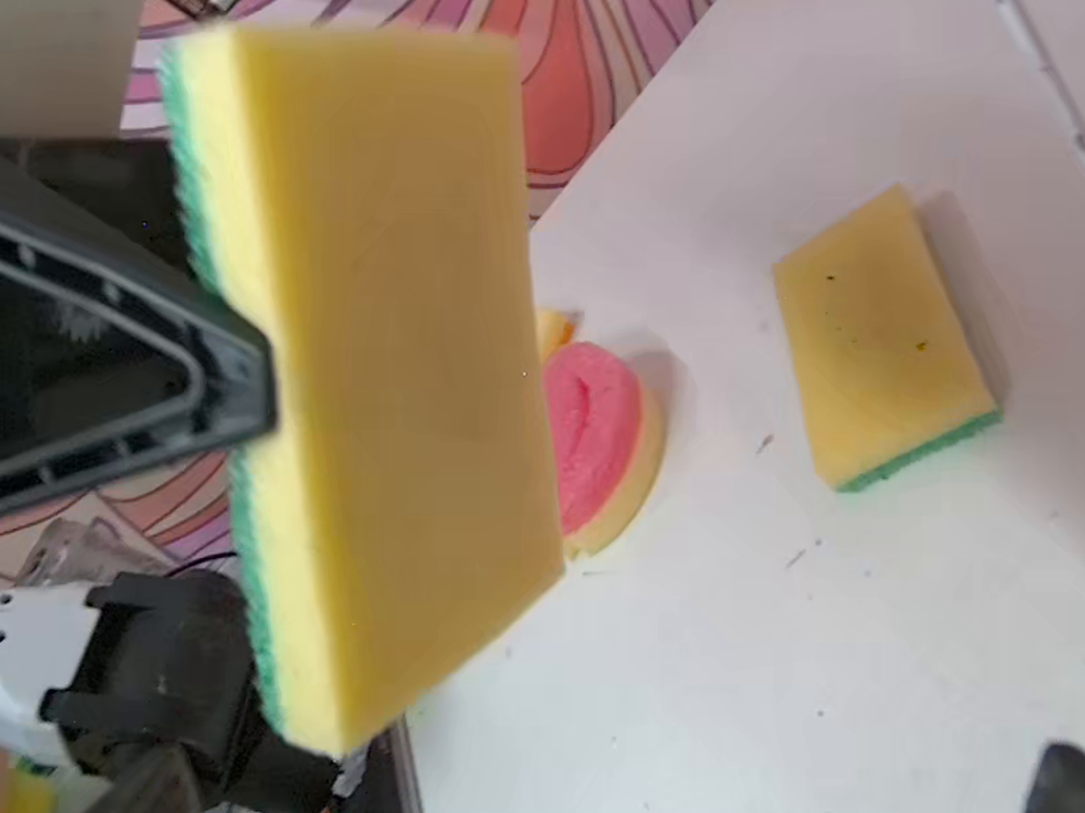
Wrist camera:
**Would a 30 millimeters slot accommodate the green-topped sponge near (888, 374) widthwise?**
Nope

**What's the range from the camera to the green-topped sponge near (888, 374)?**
Depth: 347 millimeters.

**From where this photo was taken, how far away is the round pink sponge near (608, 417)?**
Maybe 432 millimeters.

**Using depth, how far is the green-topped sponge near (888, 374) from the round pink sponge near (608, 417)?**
Estimated: 142 millimeters.

